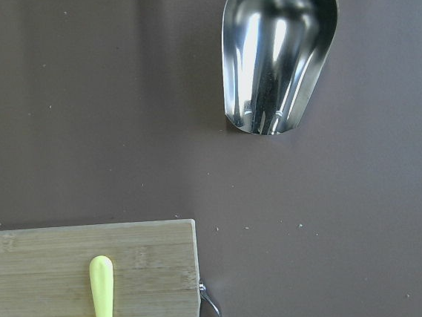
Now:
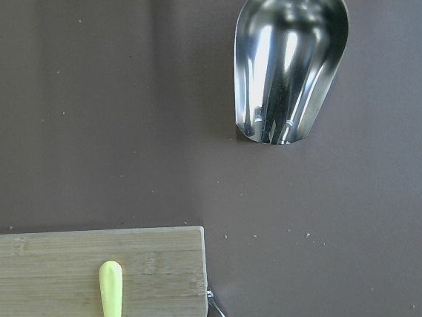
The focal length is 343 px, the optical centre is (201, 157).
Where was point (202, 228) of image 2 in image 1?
[192, 221]
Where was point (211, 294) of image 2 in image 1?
[203, 287]
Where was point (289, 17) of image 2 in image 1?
[278, 4]
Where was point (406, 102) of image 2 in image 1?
[397, 89]
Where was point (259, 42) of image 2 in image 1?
[248, 31]
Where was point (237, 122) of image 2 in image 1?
[227, 113]
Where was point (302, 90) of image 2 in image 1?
[292, 79]
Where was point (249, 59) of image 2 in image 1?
[237, 47]
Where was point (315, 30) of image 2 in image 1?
[304, 16]
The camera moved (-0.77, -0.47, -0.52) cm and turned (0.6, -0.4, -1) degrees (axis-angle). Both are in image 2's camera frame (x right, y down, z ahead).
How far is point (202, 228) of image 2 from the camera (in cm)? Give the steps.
In image 1: (192, 221)
Lens distortion: small
Corrected for the turn = (192, 221) rotated by (-0.6, 0.4, 1) degrees = (193, 225)
Shift in x = 193 - 202 = -9 px, too small to triangulate
Depth ≈ 33.9 cm
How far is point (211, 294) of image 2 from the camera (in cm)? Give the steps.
In image 1: (203, 287)
Lens distortion: small
Corrected for the turn = (203, 287) rotated by (-0.6, 0.4, 1) degrees = (203, 291)
Shift in x = 203 - 211 = -8 px, too small to triangulate
Depth ≈ 34.2 cm
